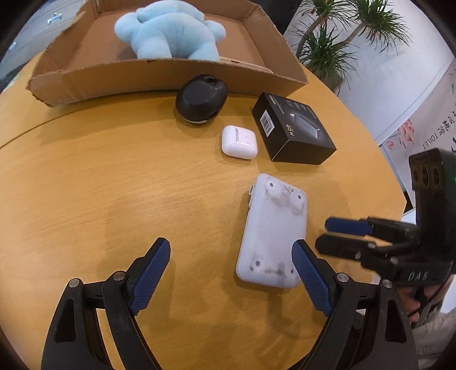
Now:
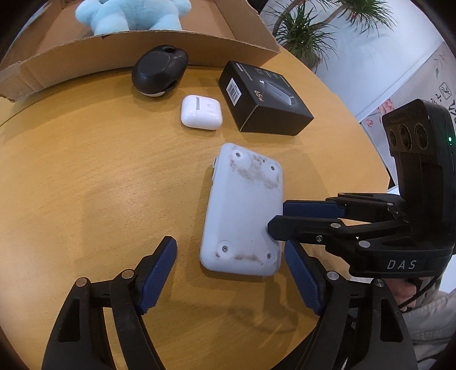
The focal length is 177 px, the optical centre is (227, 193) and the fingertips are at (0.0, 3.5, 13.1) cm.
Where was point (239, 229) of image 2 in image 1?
[271, 246]
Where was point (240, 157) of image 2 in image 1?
[273, 187]
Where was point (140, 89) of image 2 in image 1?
[184, 115]
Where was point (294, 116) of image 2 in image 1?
[319, 148]
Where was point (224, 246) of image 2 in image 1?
[257, 261]
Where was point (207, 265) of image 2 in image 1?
[242, 276]
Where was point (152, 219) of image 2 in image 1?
[196, 234]
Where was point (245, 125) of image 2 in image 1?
[277, 156]
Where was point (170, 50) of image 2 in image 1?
[211, 80]
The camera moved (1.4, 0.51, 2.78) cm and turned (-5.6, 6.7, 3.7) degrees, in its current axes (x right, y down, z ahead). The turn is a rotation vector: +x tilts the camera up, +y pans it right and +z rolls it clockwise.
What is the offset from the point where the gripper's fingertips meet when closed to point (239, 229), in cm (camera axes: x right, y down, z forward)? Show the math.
In image 1: (271, 246)
Lens distortion: too large to triangulate
Depth ~ 12.5 cm
Right of the camera = (x - centre x) * depth / focal length = (239 - 227) * 12.5 / 177 = 0.8 cm
Down from the camera = (y - centre y) * depth / focal length = (229 - 193) * 12.5 / 177 = 2.5 cm
From the fingertips = (right, down, depth) - fingertips = (0.8, 2.5, 12.5) - (0.0, 3.5, 13.1) = (0.8, -1.0, -0.6) cm
Is that point where the fingertips would close? maybe
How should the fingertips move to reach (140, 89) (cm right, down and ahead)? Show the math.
In image 1: (184, 115)
Lens distortion: too large to triangulate
Depth ~ 15.1 cm
Right of the camera ~ -9.5 cm
Down from the camera ~ -11.4 cm
From the fingertips = (right, down, depth) - fingertips = (-9.5, -11.4, 15.1) - (0.0, 3.5, 13.1) = (-9.5, -14.9, 2.0) cm
Is that point where the fingertips would close? no
